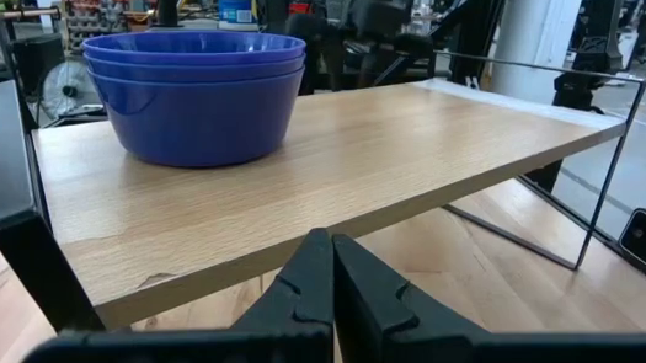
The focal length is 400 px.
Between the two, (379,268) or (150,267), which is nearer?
(379,268)

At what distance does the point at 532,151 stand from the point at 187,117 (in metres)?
0.201

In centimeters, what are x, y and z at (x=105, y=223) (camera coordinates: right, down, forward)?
(-8.0, 1.5, 14.1)

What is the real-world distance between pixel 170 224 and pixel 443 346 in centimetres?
12.0

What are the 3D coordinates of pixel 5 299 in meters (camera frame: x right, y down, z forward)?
(-0.232, 0.086, 0.275)

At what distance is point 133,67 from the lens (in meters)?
0.162

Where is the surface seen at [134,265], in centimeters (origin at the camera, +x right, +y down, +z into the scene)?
(-5.9, 2.6, 12.1)

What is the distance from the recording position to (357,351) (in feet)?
0.252

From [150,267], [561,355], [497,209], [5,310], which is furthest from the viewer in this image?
[497,209]

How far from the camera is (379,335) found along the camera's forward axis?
65 mm

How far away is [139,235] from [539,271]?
14.08 inches

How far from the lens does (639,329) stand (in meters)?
0.319

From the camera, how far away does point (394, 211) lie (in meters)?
0.172

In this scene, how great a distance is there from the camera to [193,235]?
13.8 centimetres

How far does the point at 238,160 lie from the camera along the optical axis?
195mm

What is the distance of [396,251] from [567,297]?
0.474 feet

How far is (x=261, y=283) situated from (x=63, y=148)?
170 mm

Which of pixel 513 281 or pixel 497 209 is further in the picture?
pixel 497 209

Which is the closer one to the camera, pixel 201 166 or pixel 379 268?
pixel 379 268

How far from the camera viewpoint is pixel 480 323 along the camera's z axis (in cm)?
31.1

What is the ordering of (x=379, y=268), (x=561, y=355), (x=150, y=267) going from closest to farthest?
(x=561, y=355) → (x=379, y=268) → (x=150, y=267)

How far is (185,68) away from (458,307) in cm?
27.2

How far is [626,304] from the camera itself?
0.343 meters
